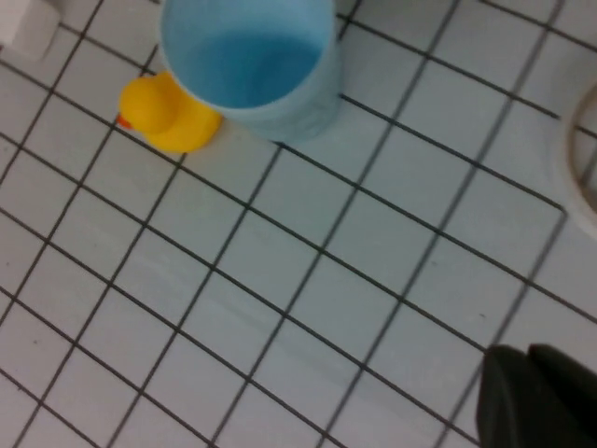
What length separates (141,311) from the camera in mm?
330

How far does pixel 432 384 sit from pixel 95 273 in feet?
0.667

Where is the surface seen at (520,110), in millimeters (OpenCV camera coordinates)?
(125, -65, 309)

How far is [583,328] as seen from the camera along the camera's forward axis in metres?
0.288

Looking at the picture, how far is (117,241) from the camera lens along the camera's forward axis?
1.114 feet

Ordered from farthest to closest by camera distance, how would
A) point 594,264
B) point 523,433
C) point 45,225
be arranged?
point 45,225 > point 594,264 > point 523,433

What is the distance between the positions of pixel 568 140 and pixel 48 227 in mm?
300

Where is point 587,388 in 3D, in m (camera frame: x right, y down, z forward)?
(0.049, 0.026, 0.093)

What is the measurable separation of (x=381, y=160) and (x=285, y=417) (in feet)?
0.497

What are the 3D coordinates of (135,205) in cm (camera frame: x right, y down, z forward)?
(-9.3, -1.5, 34.0)

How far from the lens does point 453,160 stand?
12.24 inches

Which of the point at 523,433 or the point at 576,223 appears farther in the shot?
the point at 576,223

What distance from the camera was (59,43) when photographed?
1.189ft

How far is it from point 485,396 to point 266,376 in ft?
0.691

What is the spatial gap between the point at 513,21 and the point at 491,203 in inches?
4.10

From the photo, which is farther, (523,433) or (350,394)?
(350,394)

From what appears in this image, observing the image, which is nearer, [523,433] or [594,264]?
[523,433]

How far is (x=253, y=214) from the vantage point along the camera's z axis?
327mm

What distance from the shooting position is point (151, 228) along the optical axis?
33.7cm

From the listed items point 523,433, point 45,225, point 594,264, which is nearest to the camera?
point 523,433

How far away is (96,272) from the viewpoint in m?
0.340

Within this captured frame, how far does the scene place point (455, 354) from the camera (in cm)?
29.6

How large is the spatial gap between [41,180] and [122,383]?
0.445 feet
